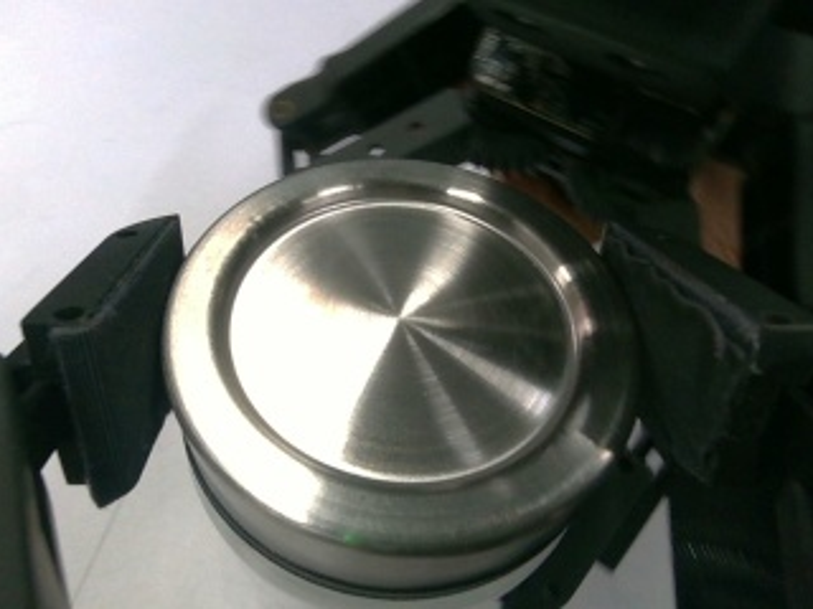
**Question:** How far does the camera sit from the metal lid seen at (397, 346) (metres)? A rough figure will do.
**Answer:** About 0.08 metres.

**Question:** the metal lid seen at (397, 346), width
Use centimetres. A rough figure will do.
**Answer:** About 7 centimetres.

